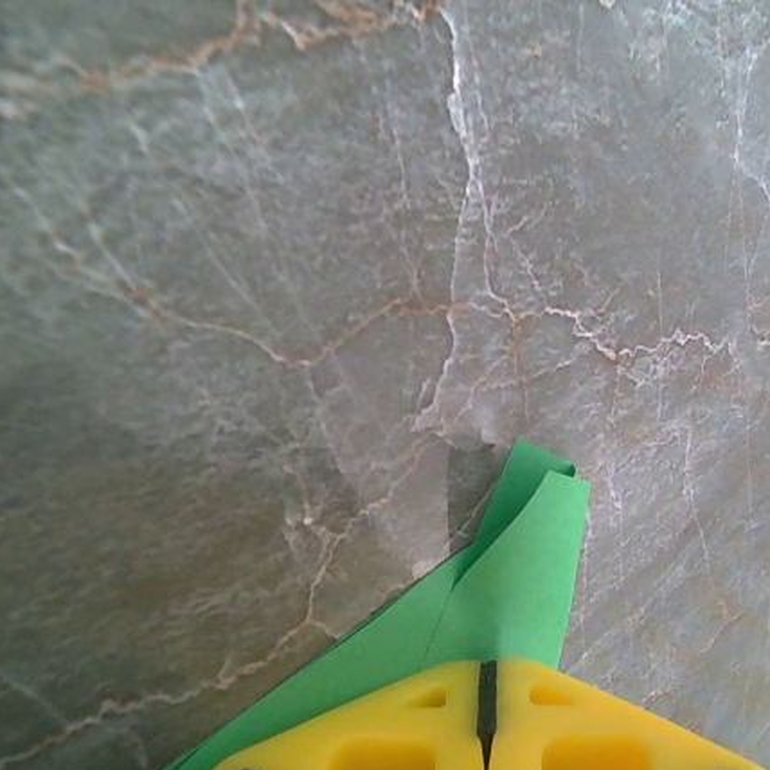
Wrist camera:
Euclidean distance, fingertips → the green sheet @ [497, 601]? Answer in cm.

The Euclidean distance from the gripper fingertips to the green sheet @ [497, 601] is 1.4 cm.

